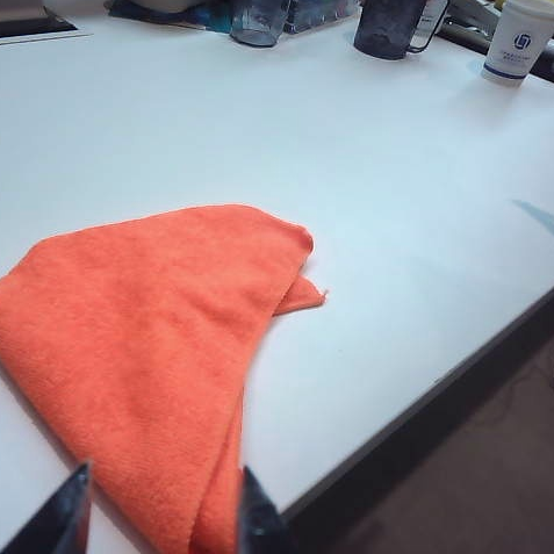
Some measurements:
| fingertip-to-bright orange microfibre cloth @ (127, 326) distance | 186 millimetres. |
